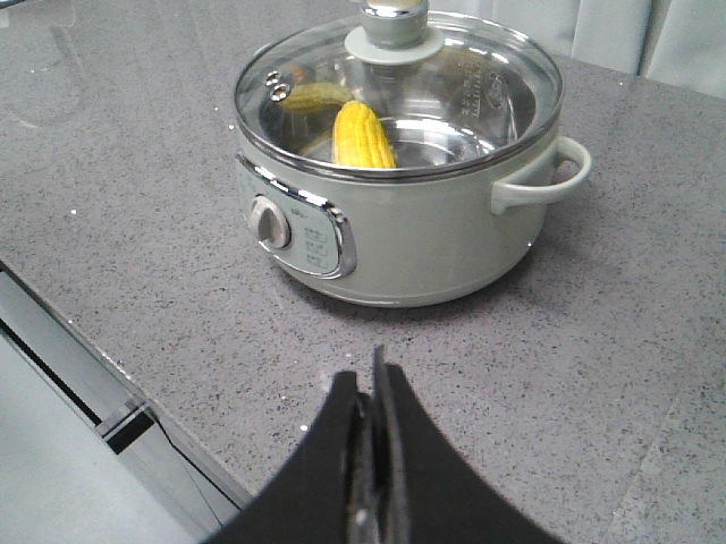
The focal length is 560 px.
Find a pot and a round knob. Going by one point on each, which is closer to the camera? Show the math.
Pot: at (462, 91), depth: about 48.9 cm
Round knob: at (268, 223), depth: about 38.5 cm
Depths: 38.5 < 48.9
Answer: round knob
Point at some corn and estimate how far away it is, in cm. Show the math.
Location: (361, 146)
Edge pixels: (332, 134), (385, 134)
Size in pixels = 385 - 332 = 53 px
Real size: about 4.3 cm
Depth = focal length * real size / size in pixels = 560 * 4.3 / 53 = 45.4 cm
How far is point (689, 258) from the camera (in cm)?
45.9
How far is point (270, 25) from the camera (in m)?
0.848
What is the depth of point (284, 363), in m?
0.407
